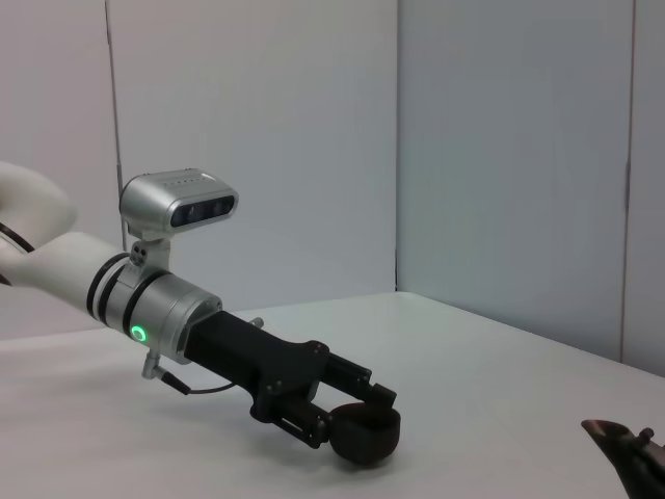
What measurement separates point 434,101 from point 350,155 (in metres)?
0.14

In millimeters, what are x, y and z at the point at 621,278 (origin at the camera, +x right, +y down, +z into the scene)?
(289, 28, 650)

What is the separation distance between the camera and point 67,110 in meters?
0.74

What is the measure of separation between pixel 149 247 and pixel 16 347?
35.1cm

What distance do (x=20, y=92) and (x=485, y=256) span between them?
591mm

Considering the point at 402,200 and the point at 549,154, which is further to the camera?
the point at 402,200

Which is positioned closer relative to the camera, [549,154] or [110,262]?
[110,262]

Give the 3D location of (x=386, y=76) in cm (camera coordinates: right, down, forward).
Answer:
(6.8, -25.5, 92.3)

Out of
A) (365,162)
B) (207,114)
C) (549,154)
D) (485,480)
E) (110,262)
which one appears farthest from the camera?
(365,162)

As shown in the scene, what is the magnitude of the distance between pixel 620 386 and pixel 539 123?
1.002ft

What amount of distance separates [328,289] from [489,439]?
490 millimetres

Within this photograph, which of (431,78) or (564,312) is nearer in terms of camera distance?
(564,312)

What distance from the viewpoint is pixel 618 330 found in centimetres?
66.1

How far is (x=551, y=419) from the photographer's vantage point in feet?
1.66

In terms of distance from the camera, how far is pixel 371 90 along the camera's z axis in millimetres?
916

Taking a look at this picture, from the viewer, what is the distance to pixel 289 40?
0.85 metres

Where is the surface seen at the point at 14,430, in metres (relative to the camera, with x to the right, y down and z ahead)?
(-0.253, 0.140, 0.494)

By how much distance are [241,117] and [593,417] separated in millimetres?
560

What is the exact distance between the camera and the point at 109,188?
77.7 centimetres

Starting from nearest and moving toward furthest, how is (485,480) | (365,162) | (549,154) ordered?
1. (485,480)
2. (549,154)
3. (365,162)

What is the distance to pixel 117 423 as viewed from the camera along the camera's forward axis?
0.51 m

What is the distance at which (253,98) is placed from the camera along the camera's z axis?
0.84 m

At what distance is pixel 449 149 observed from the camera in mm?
856
